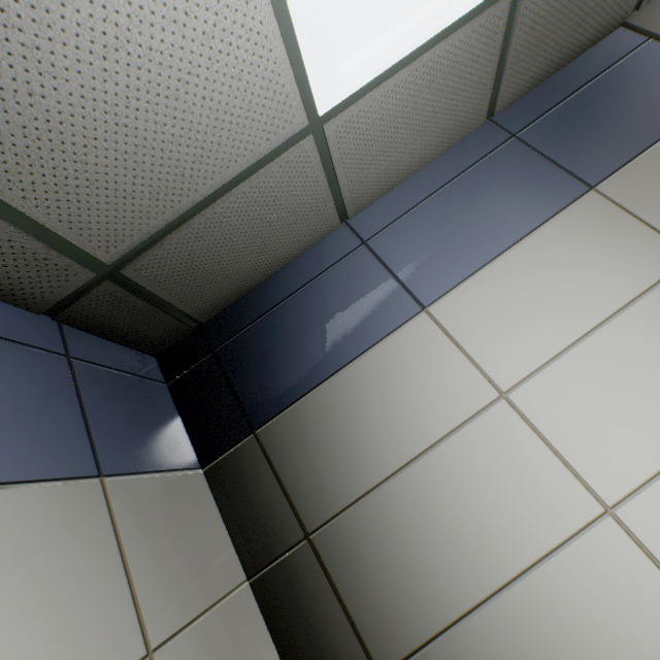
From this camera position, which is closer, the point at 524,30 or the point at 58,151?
the point at 58,151

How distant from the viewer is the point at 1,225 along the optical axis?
99 centimetres

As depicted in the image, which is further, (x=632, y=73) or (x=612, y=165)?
(x=632, y=73)

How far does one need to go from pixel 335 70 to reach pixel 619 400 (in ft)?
5.35

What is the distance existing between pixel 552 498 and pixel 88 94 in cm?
195

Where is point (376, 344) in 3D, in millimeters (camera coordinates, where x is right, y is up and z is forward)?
(224, -71, 1573)

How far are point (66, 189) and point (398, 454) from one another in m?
1.50

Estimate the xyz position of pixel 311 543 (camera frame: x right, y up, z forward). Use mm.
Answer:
(-74, -876, 1351)

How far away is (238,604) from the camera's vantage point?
4.05 ft

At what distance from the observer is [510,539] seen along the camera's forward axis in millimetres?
1206

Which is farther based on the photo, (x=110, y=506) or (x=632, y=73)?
(x=632, y=73)

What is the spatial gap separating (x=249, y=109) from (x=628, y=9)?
7.42 ft

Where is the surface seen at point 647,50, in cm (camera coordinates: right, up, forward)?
(172, 151, 179)

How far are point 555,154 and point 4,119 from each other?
86.2 inches

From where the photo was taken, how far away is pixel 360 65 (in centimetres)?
122

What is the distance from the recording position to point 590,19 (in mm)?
1697

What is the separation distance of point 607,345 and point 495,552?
0.93 meters

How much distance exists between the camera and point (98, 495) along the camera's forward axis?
3.32 feet

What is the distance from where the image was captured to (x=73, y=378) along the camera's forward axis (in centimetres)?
122

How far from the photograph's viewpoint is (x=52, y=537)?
828 millimetres

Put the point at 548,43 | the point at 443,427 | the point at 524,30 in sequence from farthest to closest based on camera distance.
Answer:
1. the point at 548,43
2. the point at 524,30
3. the point at 443,427

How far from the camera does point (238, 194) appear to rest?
53.0 inches

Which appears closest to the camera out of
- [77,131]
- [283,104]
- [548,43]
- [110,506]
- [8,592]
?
[8,592]
